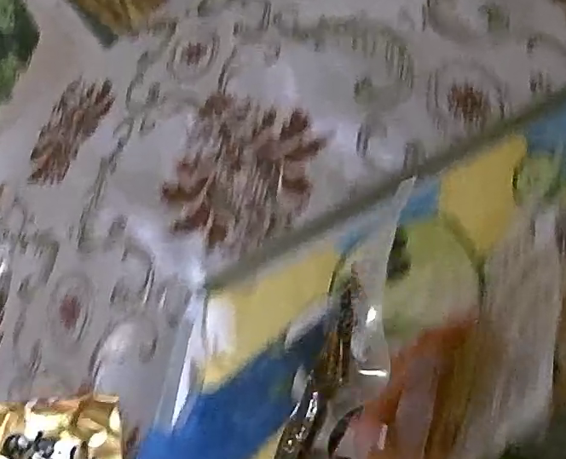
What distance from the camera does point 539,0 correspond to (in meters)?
0.484

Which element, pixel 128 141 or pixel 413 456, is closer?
pixel 413 456

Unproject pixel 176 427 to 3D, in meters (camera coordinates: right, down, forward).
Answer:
(-0.071, 0.129, 0.397)

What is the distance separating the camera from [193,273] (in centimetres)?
52.7

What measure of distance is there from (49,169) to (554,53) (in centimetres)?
57.0

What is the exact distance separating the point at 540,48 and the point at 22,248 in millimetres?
572

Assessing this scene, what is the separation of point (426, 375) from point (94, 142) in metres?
0.516

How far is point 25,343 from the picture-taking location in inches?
22.88

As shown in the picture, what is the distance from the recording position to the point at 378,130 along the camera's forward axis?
0.506 meters

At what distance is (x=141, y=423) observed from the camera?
46.2 centimetres

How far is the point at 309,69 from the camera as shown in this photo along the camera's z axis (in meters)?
0.565

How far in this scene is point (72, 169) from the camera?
683 mm

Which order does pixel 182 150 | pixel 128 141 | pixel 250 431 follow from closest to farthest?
pixel 250 431, pixel 182 150, pixel 128 141

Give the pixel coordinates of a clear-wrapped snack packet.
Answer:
(339, 347)

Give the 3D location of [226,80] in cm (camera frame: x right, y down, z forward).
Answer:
(-5.5, -14.7, 60.9)

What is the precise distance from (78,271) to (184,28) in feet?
1.004

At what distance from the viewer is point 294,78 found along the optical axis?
0.569 m

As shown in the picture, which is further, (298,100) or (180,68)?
(180,68)
